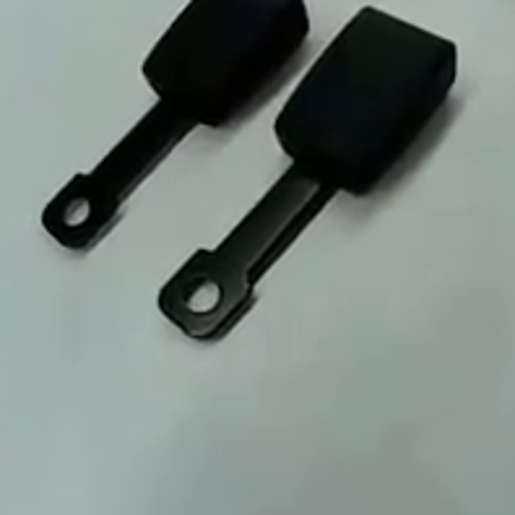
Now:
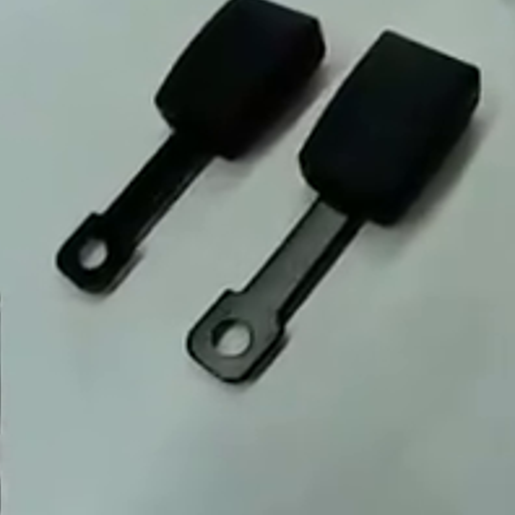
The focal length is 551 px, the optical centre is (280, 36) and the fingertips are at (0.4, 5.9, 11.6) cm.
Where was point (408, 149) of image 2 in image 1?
[382, 121]
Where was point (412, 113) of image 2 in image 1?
[387, 86]
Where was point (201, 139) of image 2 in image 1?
[185, 106]
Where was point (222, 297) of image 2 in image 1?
[194, 256]
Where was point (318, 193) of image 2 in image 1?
[293, 161]
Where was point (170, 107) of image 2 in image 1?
[157, 76]
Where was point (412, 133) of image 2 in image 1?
[387, 106]
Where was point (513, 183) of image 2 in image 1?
[492, 160]
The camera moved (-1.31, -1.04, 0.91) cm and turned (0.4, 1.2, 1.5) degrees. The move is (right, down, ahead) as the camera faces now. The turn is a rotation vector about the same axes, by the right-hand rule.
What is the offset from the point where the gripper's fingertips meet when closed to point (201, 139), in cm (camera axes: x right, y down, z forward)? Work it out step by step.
Same point in image 1: (185, 106)
Lens distortion: small
Without the rotation = (185, 106) rotated by (-0.4, -1.2, -1.5) degrees = (175, 113)
Disparity in x = 175 - 201 = -26 px
Pixels from centre = 175 - 280 = -105 px
Depth = (focal length · move right - pixels from centre · move ahead) / disparity = (551 · (-1.31) - (-105) · 0.91) / (-26) = (-721.81 - (-95.55)) / (-26) = -626.26 / (-26) = 24.1 cm
Right of the camera = (x - centre x) · depth / focal length = (201 - 280) · 24.1 / 551 = -3.5 cm
Down from the camera = (y - centre y) · depth / focal length = (139 - 36) · 24.1 / 551 = 4.5 cm
Offset = (right, down, depth) - fingertips = (-3.5, 4.5, 24.1) - (0.4, 5.9, 11.6) = (-3.9, -1.4, 12.5) cm
Between the fingers? no
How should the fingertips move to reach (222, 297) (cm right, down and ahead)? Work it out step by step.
Same point in image 1: (194, 256)
Lens distortion: large, but it has little effect on this depth
Without the rotation = (194, 256) rotated by (-0.4, -1.2, -1.5) degrees = (188, 264)
Disparity in x = 188 - 222 = -34 px
Pixels from centre = 188 - 280 = -92 px
Depth = (focal length · move right - pixels from centre · move ahead) / disparity = (551 · (-1.31) - (-92) · 0.91) / (-34) = (-721.81 - (-83.72)) / (-34) = -638.09 / (-34) = 18.8 cm
Right of the camera ≈ -2.2 cm
Down from the camera ≈ 9.7 cm
Offset = (right, down, depth) - fingertips = (-2.2, 9.7, 18.8) - (0.4, 5.9, 11.6) = (-2.6, 3.8, 7.2) cm
Between the fingers? no
